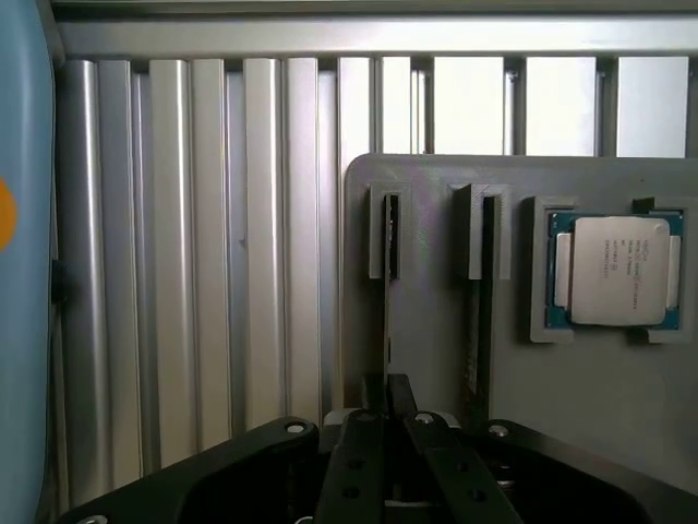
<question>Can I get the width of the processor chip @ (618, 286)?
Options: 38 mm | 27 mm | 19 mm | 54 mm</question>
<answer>38 mm</answer>
